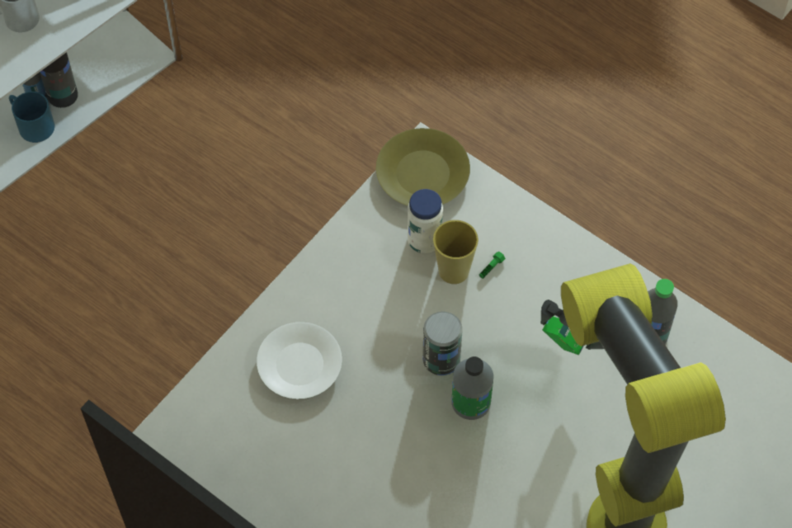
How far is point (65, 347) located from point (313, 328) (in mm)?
1174

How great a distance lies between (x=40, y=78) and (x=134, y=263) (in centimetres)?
54.2

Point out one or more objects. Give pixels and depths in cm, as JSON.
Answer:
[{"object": "bottle", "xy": [472, 388], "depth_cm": 291.4}]

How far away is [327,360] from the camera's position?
3.05m

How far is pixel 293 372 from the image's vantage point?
9.999 ft

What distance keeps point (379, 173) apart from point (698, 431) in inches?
39.89

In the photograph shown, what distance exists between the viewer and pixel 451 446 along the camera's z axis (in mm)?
2984

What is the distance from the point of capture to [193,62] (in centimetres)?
446.0

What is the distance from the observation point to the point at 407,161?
325.8cm

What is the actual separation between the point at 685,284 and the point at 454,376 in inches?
53.47

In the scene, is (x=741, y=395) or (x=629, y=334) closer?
(x=629, y=334)

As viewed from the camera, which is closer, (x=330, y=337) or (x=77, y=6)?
(x=330, y=337)

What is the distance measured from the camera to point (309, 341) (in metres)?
3.07

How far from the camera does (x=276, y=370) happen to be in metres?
3.05

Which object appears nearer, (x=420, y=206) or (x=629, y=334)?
(x=629, y=334)

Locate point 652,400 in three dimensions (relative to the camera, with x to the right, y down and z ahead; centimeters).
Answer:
(34.8, 18.5, 238.6)

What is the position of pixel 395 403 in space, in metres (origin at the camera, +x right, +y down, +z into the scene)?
(-0.001, 0.241, 3.023)

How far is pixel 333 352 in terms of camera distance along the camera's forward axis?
305.4cm
